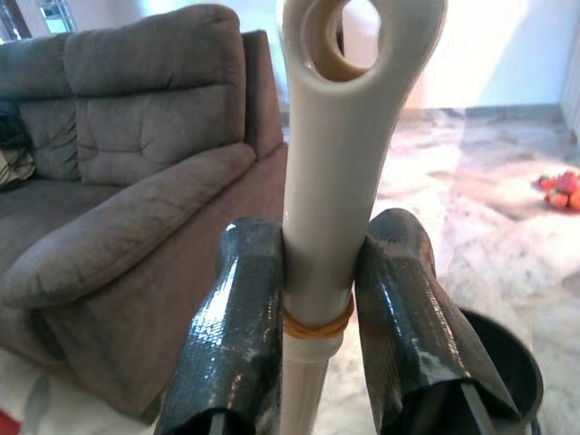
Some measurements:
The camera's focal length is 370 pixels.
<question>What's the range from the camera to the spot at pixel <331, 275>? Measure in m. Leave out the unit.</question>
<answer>0.089</answer>
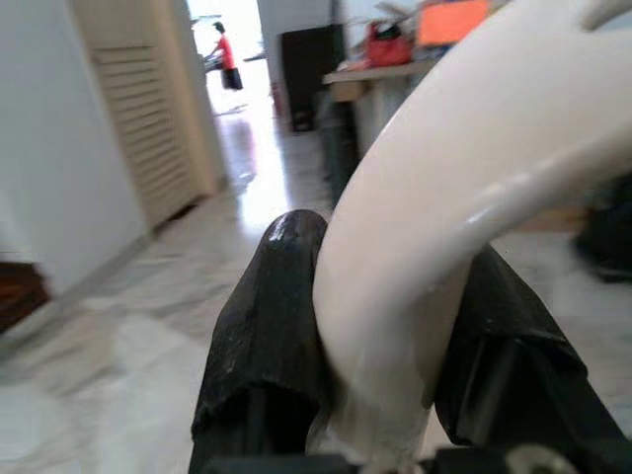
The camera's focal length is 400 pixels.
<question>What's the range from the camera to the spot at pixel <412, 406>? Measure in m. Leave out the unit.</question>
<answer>0.068</answer>
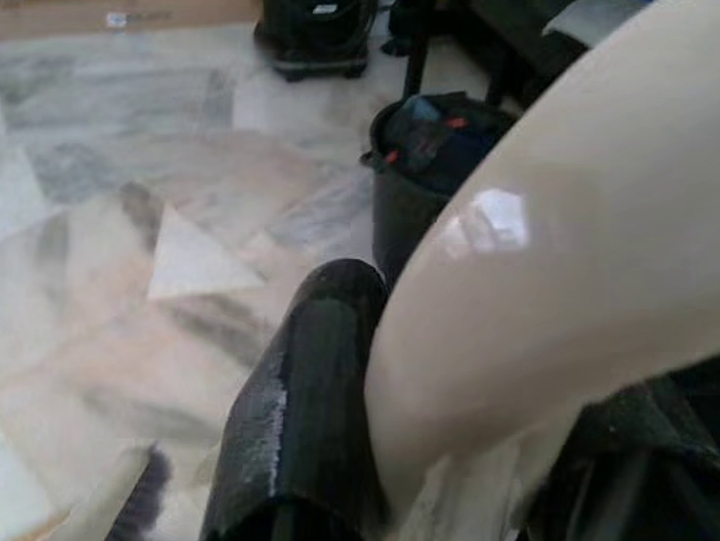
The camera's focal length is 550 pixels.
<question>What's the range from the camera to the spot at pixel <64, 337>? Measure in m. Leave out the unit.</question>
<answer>0.924</answer>
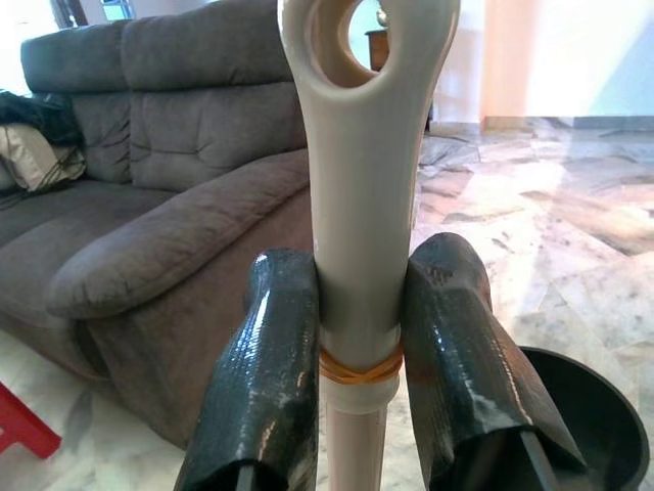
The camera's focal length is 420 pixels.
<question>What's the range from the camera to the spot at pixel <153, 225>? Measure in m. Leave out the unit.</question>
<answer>0.836</answer>
